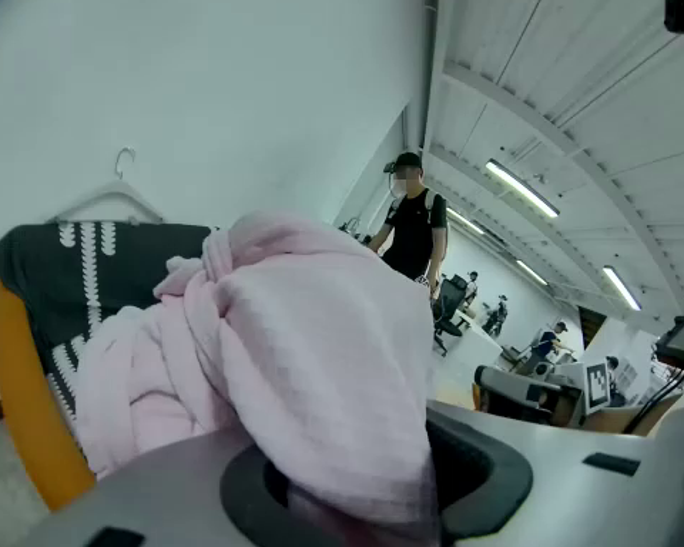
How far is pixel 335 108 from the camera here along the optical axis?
128.8 cm

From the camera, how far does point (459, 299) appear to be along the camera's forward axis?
3021 mm

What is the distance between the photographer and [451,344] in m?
3.069

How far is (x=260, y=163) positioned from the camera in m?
1.139

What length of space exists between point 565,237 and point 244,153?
4730 millimetres

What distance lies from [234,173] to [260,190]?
235 mm

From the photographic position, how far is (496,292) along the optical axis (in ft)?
12.856

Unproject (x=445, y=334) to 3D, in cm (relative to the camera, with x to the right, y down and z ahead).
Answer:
(166.3, 96.6, 312.6)

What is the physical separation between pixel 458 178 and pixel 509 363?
4152 millimetres

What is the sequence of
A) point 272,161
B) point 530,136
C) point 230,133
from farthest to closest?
point 530,136 → point 272,161 → point 230,133

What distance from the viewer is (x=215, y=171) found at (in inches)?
37.29

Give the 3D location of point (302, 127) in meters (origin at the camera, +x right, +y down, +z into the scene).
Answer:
(-0.251, -0.886, 1.198)

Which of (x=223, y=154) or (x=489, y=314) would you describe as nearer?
(x=223, y=154)

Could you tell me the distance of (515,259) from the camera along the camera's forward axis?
388.2 centimetres

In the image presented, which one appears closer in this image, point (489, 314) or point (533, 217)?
point (533, 217)

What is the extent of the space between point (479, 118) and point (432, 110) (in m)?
0.612

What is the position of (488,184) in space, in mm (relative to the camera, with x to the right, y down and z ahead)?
(2488, -1633, 3160)

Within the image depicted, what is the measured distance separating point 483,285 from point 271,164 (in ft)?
14.841

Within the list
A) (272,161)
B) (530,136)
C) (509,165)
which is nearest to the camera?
(272,161)

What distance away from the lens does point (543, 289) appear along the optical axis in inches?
142.57

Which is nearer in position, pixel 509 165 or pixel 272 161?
pixel 272 161

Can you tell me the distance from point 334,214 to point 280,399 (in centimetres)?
227.1

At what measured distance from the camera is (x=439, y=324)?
9.971ft
